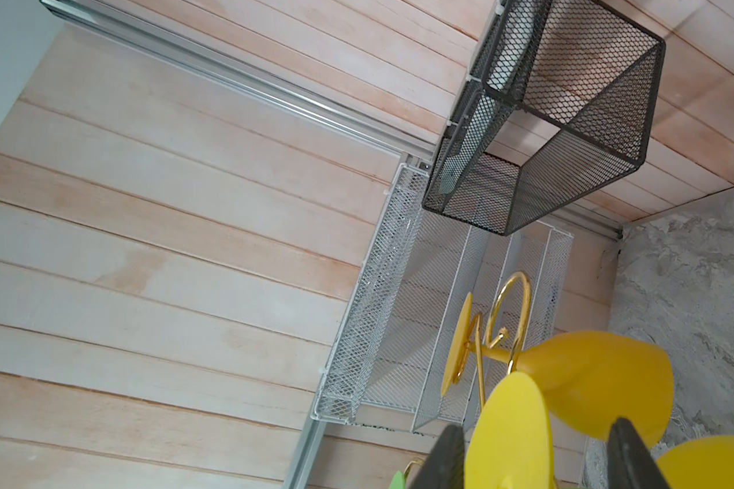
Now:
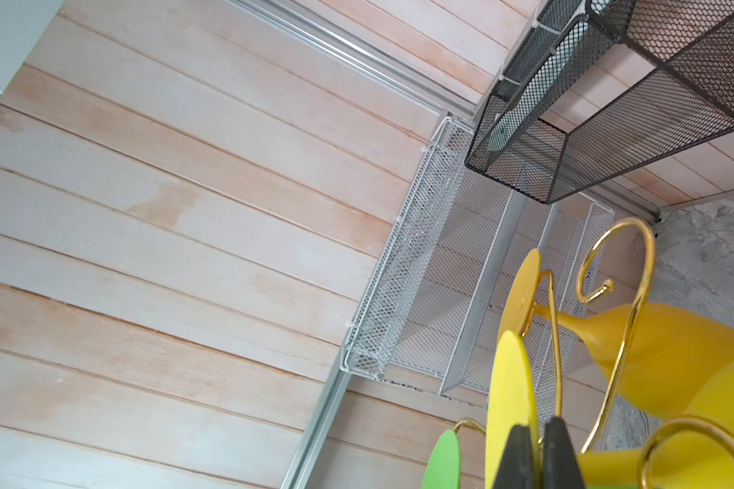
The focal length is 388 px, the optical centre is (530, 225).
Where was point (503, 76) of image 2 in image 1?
[451, 121]
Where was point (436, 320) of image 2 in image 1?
[409, 356]
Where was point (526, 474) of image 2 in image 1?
on the gripper
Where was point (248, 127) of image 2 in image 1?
[212, 188]
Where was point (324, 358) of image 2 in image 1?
[300, 406]
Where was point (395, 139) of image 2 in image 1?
[359, 185]
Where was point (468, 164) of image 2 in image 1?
[425, 206]
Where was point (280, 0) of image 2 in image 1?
[237, 65]
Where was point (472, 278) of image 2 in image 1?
[442, 312]
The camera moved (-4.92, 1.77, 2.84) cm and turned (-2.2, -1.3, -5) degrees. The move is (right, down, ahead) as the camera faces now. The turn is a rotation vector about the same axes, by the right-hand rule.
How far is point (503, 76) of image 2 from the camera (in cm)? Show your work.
In image 1: (451, 121)
Lens distortion: small, but non-square pixels can throw off triangulation
Estimated depth ≈ 49.7 cm
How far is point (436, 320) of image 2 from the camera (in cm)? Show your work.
In image 1: (409, 356)
Lens distortion: small, but non-square pixels can throw off triangulation
Estimated depth ≈ 61.9 cm
